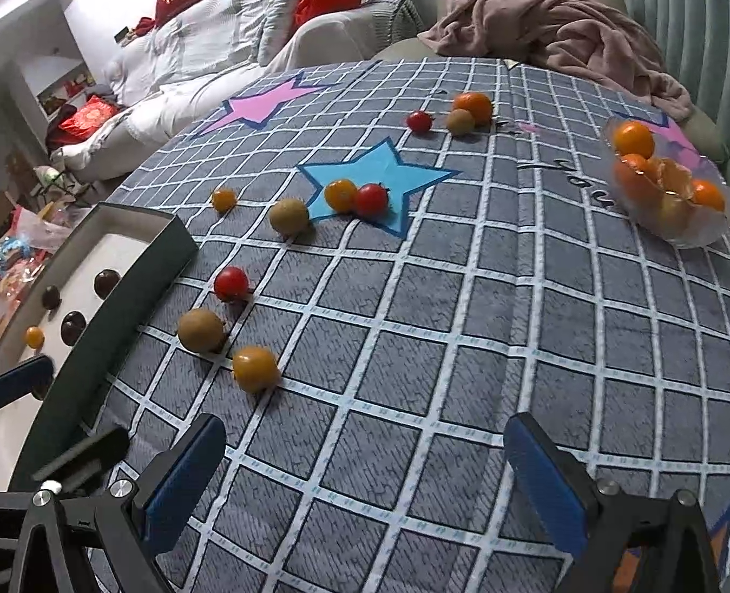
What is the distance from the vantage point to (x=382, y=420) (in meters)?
0.137

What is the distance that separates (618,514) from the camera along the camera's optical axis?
1.84 inches

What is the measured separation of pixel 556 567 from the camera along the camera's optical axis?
0.270 feet

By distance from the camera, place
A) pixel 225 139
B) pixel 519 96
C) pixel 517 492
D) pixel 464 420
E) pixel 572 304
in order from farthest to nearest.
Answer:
pixel 225 139 → pixel 519 96 → pixel 572 304 → pixel 464 420 → pixel 517 492

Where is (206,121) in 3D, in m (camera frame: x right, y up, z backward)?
(-0.252, 0.288, -0.442)

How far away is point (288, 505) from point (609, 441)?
146mm

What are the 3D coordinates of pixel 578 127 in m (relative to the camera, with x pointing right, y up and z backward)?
(0.224, 0.183, -0.266)

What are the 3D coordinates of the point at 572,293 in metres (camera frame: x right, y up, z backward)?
(0.112, 0.004, -0.156)

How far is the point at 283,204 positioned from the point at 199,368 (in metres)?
0.114

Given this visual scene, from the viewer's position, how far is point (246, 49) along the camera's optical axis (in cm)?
123.9

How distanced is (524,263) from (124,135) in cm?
197.2

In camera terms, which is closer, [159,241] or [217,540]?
[217,540]

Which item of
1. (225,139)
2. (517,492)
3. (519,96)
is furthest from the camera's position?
(225,139)

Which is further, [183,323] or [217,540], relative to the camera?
[183,323]

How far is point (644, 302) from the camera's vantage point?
0.144 meters

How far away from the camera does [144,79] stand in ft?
5.195

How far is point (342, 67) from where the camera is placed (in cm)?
48.3

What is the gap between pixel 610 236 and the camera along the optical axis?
0.176m

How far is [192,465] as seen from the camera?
0.079m

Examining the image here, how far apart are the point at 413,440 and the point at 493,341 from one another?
0.060 meters

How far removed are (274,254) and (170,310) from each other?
0.082 m

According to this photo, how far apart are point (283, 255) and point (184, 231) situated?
8.5 cm
